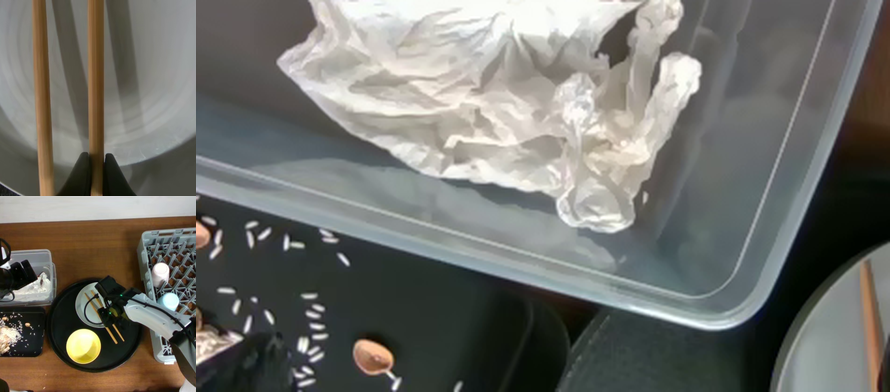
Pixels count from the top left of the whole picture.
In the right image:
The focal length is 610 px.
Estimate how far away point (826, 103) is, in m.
0.20
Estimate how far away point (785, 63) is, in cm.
22.8
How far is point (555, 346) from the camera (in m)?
0.29
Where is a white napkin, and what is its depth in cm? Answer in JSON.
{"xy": [497, 70], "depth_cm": 24.6}
